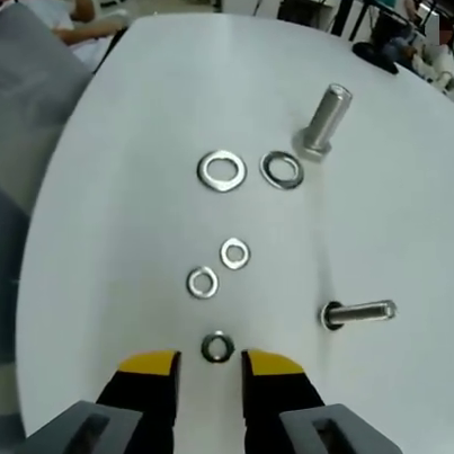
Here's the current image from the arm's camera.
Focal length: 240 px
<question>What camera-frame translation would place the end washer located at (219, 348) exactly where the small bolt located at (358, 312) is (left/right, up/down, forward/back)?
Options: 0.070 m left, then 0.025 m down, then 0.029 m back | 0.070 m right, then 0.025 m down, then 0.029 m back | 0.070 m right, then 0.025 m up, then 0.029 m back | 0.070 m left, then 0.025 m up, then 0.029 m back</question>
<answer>0.070 m right, then 0.025 m up, then 0.029 m back</answer>
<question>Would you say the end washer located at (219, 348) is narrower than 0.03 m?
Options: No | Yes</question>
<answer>Yes</answer>
